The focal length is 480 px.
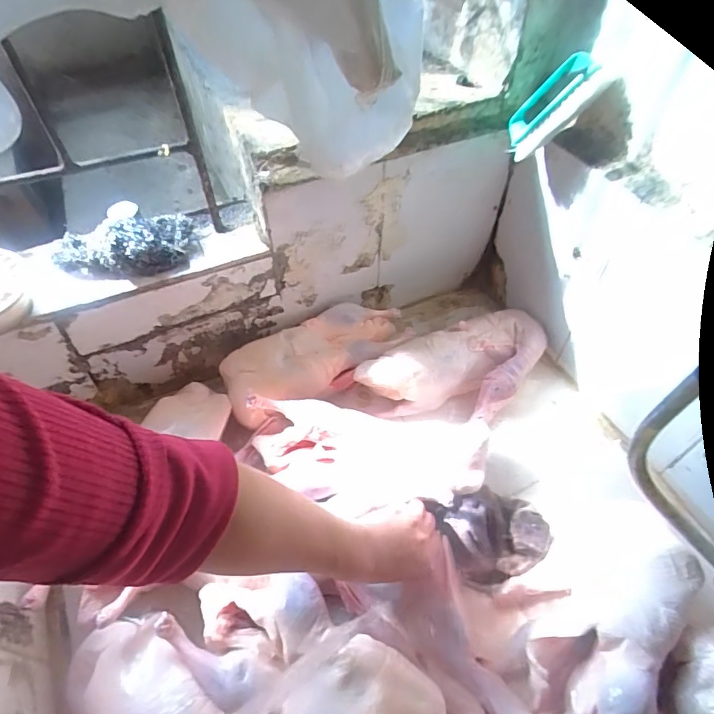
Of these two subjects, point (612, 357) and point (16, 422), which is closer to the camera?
point (16, 422)

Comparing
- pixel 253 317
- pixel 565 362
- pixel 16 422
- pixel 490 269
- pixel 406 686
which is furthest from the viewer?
pixel 490 269

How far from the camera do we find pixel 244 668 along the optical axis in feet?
1.422

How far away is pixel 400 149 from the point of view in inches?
22.77

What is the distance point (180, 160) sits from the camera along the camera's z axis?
818 millimetres

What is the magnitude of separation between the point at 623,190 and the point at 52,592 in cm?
77.5

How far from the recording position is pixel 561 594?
1.767ft

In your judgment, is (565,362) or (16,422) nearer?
(16,422)

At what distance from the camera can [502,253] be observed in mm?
788

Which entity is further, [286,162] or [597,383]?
[597,383]

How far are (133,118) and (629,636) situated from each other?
43.41 inches

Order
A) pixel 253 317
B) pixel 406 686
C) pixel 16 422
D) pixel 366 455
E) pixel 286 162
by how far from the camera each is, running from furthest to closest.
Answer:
pixel 253 317 → pixel 366 455 → pixel 286 162 → pixel 406 686 → pixel 16 422

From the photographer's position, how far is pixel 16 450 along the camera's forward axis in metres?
0.187

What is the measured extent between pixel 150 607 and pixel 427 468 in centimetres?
33.1

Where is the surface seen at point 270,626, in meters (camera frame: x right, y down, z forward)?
(-0.081, 0.252, 0.447)

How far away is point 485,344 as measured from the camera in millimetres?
676

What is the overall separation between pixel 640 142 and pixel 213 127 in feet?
1.810

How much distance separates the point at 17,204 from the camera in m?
0.856

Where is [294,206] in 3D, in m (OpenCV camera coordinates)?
(-0.071, -0.172, 0.549)

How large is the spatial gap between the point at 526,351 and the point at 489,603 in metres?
0.344

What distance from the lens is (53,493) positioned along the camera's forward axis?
0.196 m

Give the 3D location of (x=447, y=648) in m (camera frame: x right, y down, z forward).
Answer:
(0.092, 0.295, 0.486)

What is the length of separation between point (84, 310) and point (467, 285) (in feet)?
1.901
